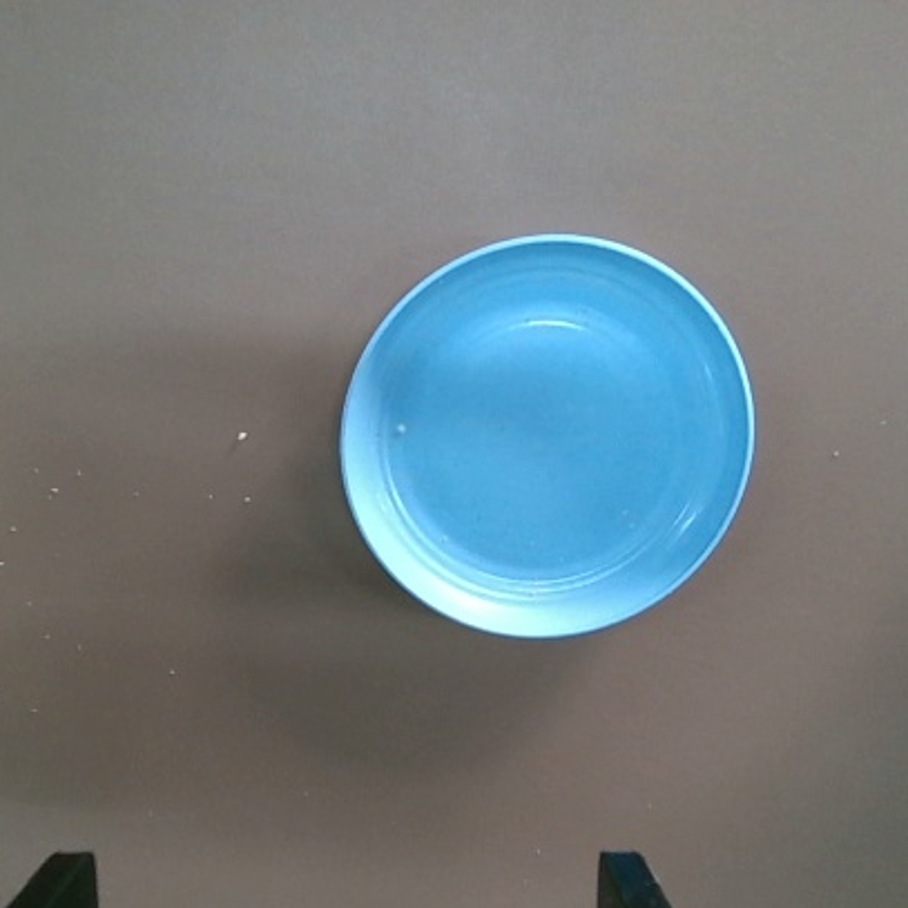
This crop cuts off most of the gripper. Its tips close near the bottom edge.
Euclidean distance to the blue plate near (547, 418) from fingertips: 0.306 meters
